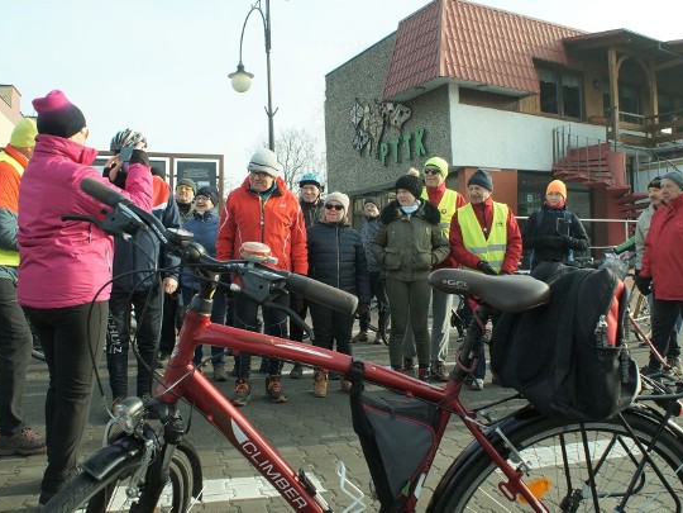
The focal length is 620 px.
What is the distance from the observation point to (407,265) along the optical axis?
574 cm

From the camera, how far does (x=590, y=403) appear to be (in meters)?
1.98

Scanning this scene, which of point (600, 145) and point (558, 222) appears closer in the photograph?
point (558, 222)

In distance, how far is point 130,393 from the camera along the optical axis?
5.47 m

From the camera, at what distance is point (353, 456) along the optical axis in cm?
390

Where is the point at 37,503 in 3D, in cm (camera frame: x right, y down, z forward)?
(-156, 126, 313)

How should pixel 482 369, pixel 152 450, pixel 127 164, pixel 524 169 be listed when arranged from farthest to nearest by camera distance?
pixel 524 169, pixel 482 369, pixel 127 164, pixel 152 450

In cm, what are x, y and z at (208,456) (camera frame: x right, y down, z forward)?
(-84, 126, 386)

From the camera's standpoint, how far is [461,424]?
90.4 inches

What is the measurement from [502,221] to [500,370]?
4050 millimetres

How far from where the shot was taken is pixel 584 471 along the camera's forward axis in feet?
7.53

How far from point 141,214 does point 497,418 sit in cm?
144

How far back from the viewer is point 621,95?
20.4 m

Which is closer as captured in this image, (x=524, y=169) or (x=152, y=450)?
(x=152, y=450)

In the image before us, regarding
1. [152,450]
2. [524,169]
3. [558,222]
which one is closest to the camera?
[152,450]

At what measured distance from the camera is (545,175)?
1800 cm

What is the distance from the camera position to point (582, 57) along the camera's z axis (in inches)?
739

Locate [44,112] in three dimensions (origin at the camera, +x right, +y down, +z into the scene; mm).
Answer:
(-1396, -678, 2882)

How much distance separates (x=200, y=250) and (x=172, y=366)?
451 millimetres

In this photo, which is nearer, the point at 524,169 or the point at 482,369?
the point at 482,369

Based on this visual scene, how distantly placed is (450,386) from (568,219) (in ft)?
15.2

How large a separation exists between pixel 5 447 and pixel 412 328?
3498mm

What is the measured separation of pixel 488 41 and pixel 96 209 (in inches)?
619
